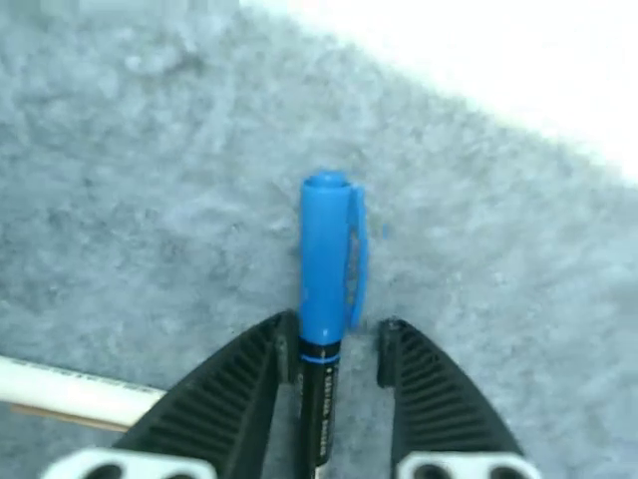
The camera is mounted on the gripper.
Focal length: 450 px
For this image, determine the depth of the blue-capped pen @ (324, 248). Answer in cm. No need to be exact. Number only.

11

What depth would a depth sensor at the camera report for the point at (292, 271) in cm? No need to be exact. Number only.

12

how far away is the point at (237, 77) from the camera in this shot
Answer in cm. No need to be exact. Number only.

10

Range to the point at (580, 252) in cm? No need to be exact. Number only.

11

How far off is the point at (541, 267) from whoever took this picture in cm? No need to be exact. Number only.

11

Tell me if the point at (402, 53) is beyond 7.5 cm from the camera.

yes

